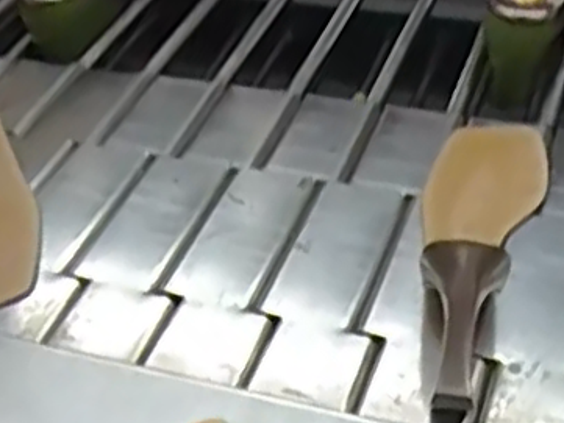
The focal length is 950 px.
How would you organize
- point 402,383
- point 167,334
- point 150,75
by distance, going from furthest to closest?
point 150,75, point 167,334, point 402,383

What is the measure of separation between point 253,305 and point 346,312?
5.6 centimetres

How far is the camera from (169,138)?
726 mm

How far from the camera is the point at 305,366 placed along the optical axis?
1.785 feet

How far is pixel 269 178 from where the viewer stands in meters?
0.676

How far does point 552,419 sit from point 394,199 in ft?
0.671

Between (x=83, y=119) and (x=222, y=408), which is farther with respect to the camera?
(x=83, y=119)

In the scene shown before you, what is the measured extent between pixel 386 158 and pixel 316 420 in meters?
0.271

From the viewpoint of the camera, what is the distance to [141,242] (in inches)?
24.84

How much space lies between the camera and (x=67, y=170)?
0.716 metres

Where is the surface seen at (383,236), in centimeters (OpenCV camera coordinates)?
(6.6, 1.6, 61.4)

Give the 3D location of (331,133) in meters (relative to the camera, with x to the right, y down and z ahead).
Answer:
(0.037, -0.058, 0.710)

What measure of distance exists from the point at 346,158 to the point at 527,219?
143 millimetres

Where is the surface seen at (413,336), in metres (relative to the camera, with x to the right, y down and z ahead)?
(0.076, 0.073, 0.547)

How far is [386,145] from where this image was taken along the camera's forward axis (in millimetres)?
686

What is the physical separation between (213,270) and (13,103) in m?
0.286

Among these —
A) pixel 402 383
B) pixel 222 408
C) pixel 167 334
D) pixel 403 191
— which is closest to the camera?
pixel 222 408

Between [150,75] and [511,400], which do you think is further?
[150,75]

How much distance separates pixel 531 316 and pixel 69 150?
14.76 inches

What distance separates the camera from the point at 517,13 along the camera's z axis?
706mm

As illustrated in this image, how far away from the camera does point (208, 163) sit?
0.697 m

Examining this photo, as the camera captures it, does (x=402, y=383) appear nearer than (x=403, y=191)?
Yes

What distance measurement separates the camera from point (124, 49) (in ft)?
2.763
